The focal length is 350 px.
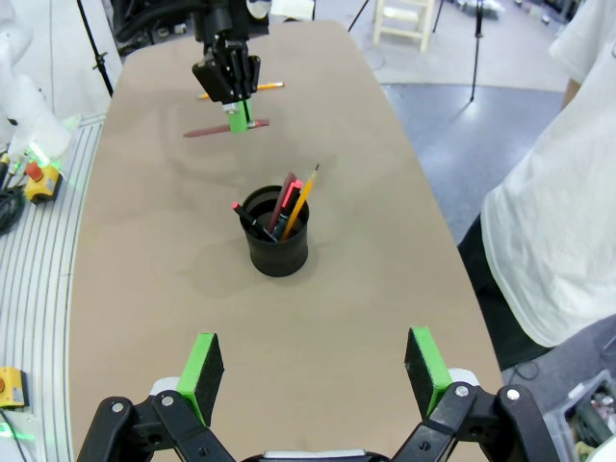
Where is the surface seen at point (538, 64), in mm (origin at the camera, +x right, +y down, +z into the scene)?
(2264, -1735, 2602)

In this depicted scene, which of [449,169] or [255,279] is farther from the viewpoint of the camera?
[449,169]

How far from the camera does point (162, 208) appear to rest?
533 mm

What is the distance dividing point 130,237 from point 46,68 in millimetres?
1060

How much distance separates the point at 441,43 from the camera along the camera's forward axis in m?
2.583

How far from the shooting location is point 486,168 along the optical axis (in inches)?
72.83

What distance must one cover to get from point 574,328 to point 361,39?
2.725m

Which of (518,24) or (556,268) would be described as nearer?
(556,268)

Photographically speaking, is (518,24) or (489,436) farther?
(518,24)

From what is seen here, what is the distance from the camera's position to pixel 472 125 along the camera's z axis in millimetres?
2038

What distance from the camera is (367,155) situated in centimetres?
59.1

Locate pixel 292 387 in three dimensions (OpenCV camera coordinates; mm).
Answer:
(-20, 180, 406)

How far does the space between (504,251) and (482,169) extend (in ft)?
4.923

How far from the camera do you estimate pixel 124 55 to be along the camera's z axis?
93.50 inches

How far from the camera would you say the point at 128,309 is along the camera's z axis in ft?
1.472

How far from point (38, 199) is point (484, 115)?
2487 millimetres

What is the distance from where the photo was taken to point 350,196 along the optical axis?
546 millimetres
